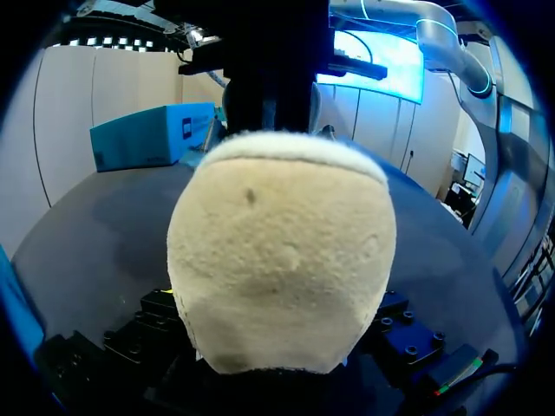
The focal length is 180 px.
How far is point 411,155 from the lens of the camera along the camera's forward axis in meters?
1.838

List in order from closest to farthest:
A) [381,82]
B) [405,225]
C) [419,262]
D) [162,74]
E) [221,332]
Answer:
[221,332] < [419,262] < [405,225] < [381,82] < [162,74]

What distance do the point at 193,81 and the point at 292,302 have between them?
2913 millimetres

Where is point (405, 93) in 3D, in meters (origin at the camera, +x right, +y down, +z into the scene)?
(1.108, -1.018, 1.018)

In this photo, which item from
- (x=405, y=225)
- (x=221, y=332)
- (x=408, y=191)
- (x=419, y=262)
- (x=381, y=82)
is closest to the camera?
(x=221, y=332)

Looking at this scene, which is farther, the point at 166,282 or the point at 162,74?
the point at 162,74

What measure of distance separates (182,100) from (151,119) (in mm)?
2583

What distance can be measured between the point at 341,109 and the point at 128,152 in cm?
212.2

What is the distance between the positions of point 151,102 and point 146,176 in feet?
8.129

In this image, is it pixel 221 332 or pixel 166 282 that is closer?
pixel 221 332

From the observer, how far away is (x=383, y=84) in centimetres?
110.5

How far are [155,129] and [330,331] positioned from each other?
442 millimetres

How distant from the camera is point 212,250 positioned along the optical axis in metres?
0.046

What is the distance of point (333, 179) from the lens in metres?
0.046

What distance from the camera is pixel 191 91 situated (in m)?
2.016

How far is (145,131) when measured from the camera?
1.007 ft

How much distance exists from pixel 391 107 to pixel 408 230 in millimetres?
1791

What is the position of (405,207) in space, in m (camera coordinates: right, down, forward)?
(0.237, -0.008, 0.275)

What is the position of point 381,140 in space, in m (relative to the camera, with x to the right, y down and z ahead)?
(1.314, -0.883, 1.872)

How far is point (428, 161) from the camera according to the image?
1816 mm

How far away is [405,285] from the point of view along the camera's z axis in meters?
0.137

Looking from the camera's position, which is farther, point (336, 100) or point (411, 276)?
point (336, 100)

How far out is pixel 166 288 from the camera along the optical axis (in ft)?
0.407
